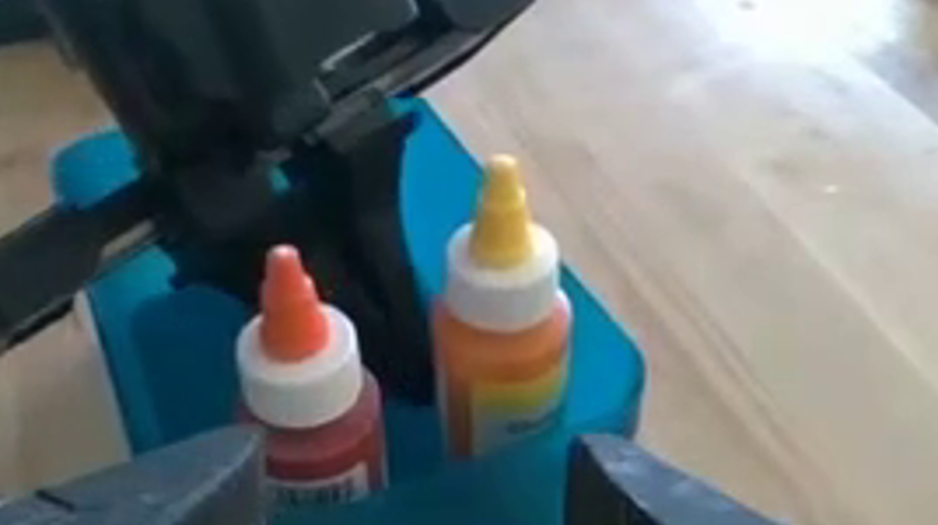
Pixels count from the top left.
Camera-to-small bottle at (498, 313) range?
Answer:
Estimated at 26.5 cm.
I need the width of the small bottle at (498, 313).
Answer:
Somewhere near 3.1 cm.
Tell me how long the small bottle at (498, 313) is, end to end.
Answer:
7.2 cm, roughly.
